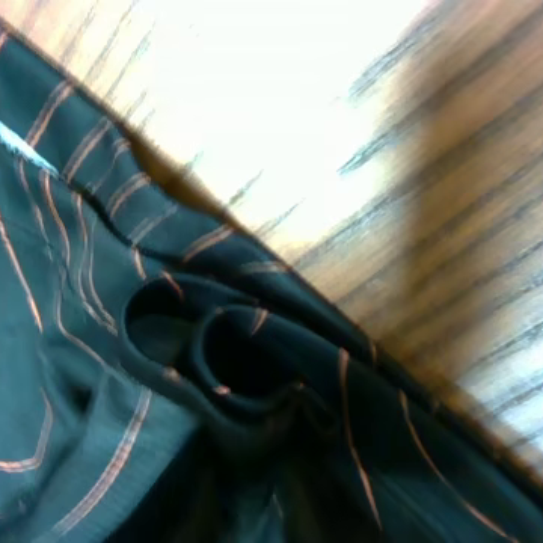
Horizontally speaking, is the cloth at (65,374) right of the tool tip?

No.

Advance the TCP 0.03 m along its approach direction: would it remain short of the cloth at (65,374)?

No.

